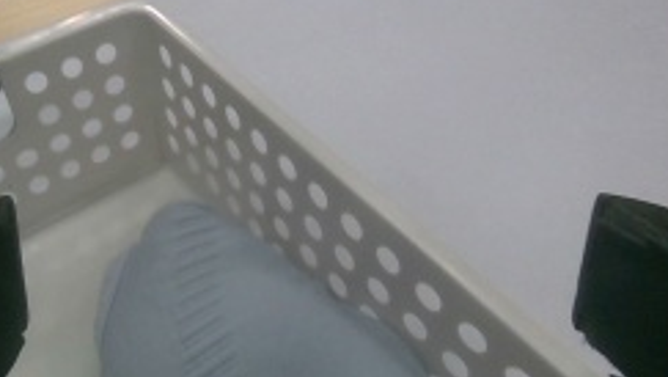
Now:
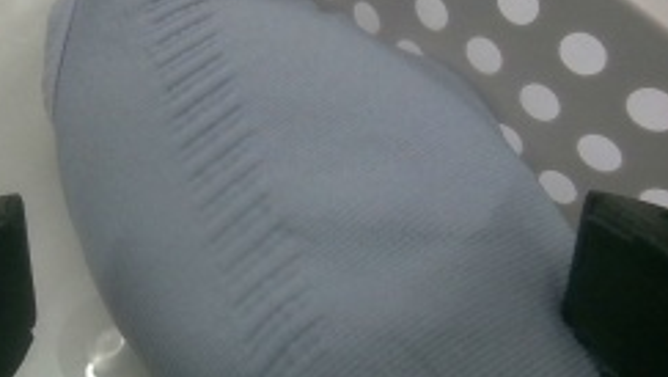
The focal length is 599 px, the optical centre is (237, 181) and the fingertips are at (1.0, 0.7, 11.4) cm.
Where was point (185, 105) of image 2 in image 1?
[194, 355]
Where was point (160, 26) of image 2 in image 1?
[182, 292]
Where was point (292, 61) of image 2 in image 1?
[274, 326]
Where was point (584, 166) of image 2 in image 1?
out of view
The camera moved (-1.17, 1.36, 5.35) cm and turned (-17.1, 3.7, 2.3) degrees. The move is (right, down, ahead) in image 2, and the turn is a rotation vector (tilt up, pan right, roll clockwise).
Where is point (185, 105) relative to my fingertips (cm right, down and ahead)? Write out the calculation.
Match in image 1: (194, 355)
Lens distortion: small
Without the rotation = (194, 355) rotated by (17.1, -3.7, -2.3) degrees = (160, 174)
Parallax in y = 174 − 105 = 69 px
Pixels from centre = 174 − 181 = -7 px
Depth = (focal length × move down − pixels from centre × move ahead) ÷ parallax = (599 × 1.36 − (-7) × 5.35) ÷ 69 = (814.64 − (-37.45)) ÷ 69 = 852.09 ÷ 69 = 12.3 cm
Right of the camera = (x − centre x) × depth ÷ focal length = (185 − 237) × 12.3 ÷ 599 = -1.1 cm
Down from the camera = (y − centre y) × depth ÷ focal length = (105 − 181) × 12.3 ÷ 599 = -1.6 cm
From the fingertips = (right, down, depth) − fingertips = (-1.1, -1.6, 12.3) − (1.0, 0.7, 11.4) = (-2.1, -2.3, 0.9) cm
Would closing now pinch that exact spot? no
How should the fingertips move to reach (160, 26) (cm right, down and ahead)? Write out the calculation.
Match in image 1: (182, 292)
Lens distortion: small
Without the rotation = (182, 292) rotated by (17.1, -3.7, -2.3) degrees = (144, 115)
Parallax in y = 115 − 26 = 89 px
Pixels from centre = 115 − 181 = -66 px
Depth = (focal length × move down − pixels from centre × move ahead) ÷ parallax = (599 × 1.36 − (-66) × 5.35) ÷ 89 = (814.64 − (-353.1)) ÷ 89 = 1167.74 ÷ 89 = 13.1 cm
Right of the camera = (x − centre x) × depth ÷ focal length = (160 − 237) × 13.1 ÷ 599 = -1.7 cm
Down from the camera = (y − centre y) × depth ÷ focal length = (26 − 181) × 13.1 ÷ 599 = -3.4 cm
From the fingertips = (right, down, depth) − fingertips = (-1.7, -3.4, 13.1) − (1.0, 0.7, 11.4) = (-2.7, -4.1, 1.7) cm
Would closing now pinch that exact spot? no
